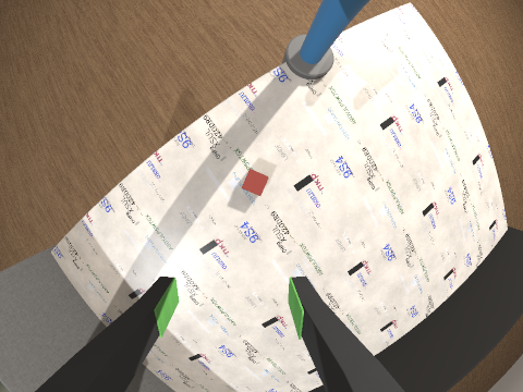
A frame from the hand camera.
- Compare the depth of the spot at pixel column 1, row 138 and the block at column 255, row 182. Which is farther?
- The spot at pixel column 1, row 138
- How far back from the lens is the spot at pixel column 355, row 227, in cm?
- 45.0 cm
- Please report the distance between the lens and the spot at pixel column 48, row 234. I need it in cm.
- 105.7 cm
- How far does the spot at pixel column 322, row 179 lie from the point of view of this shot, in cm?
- 43.4 cm
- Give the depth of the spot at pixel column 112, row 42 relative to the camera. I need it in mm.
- 936 mm
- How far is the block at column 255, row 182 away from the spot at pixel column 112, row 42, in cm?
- 122.3 cm
